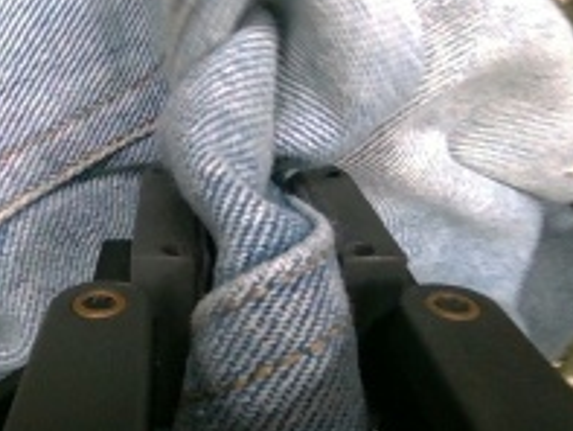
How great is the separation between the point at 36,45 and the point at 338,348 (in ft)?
0.237

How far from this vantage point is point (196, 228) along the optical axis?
9.1cm

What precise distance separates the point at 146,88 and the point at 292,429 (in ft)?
0.201

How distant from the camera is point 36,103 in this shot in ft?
0.341

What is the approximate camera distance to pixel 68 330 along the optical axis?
0.069 meters

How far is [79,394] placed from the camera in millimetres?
59

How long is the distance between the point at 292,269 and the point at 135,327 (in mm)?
22

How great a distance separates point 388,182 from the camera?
126 mm

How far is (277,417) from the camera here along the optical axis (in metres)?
0.077

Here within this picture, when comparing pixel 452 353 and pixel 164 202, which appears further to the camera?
pixel 164 202

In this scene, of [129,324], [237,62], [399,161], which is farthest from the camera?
[399,161]

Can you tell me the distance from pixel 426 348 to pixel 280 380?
0.058ft

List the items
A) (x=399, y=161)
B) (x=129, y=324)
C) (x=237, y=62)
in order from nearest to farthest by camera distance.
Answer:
(x=129, y=324)
(x=237, y=62)
(x=399, y=161)

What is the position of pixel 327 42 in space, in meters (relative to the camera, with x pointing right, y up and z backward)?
(0.006, 0.027, -0.098)

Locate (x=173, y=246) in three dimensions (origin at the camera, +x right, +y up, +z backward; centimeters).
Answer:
(-1.6, -0.4, -8.6)

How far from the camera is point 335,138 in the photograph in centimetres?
10.9

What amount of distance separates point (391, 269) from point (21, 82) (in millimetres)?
69

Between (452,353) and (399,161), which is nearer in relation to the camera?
(452,353)

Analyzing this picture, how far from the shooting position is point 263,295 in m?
0.080

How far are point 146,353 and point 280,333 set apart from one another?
0.019 metres

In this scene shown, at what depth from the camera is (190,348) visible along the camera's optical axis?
3.22 inches

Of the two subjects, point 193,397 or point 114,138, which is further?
point 114,138

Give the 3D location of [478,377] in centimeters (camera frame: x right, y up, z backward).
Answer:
(1.9, -1.6, -6.7)
